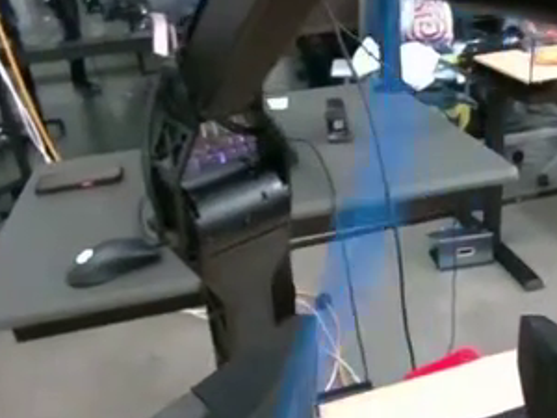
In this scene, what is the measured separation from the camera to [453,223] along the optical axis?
2617mm

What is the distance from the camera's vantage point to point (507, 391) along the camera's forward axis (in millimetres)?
719

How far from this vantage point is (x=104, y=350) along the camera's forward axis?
88.69 inches

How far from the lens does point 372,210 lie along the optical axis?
824mm

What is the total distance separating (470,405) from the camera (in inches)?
27.90

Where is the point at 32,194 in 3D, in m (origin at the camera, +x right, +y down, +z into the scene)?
(-0.447, -0.026, 1.179)

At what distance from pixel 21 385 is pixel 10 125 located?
58.89 inches

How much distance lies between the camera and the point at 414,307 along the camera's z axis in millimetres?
2230

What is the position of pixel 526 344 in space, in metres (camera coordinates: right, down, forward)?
(0.042, 0.023, 0.095)

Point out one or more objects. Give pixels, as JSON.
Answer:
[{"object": "strand", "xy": [375, 140]}]

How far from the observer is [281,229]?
0.426 meters

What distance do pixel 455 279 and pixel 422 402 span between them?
5.637 ft

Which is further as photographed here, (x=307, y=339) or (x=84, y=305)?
(x=84, y=305)

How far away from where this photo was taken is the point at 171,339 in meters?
2.248

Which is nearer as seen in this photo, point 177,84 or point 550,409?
point 550,409

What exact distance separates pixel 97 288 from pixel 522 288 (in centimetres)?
185.3

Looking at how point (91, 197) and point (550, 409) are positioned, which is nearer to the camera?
point (550, 409)

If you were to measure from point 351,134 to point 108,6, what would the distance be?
8.798 feet
